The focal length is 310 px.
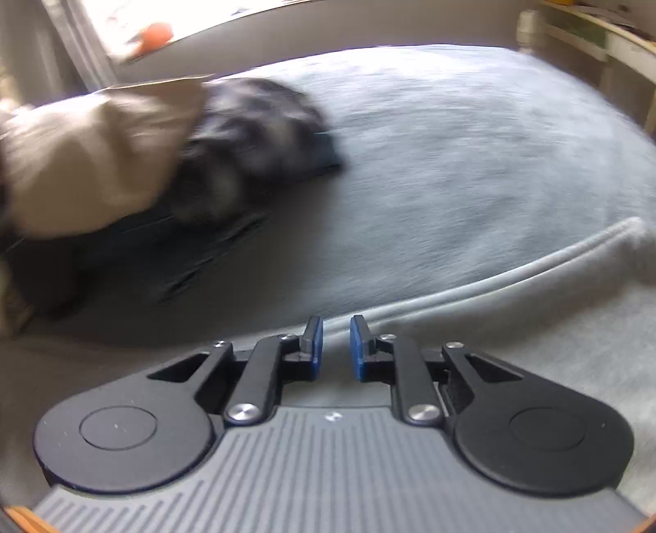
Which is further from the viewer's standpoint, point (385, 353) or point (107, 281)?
point (107, 281)

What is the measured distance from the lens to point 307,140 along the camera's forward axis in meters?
0.27

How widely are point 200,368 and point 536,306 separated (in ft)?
0.63

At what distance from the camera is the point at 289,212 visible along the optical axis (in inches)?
10.55

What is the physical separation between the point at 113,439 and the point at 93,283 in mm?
294

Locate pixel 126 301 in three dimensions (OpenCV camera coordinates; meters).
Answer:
(-0.187, 0.034, 0.231)

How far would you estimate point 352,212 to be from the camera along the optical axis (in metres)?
0.26

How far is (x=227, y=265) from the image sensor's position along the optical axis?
24.3 cm

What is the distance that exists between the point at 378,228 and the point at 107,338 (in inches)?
10.01

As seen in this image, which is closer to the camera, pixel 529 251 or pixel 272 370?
pixel 272 370

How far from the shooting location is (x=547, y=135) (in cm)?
28.6

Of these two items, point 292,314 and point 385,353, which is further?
point 292,314

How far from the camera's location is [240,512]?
3.4 centimetres

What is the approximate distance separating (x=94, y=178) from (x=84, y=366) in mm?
164

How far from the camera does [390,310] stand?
0.616 ft

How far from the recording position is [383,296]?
0.655ft

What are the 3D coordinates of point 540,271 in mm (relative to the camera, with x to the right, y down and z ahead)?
(147, 5, 182)

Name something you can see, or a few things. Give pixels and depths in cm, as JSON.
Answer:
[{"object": "bed", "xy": [451, 156], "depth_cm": 28.4}]
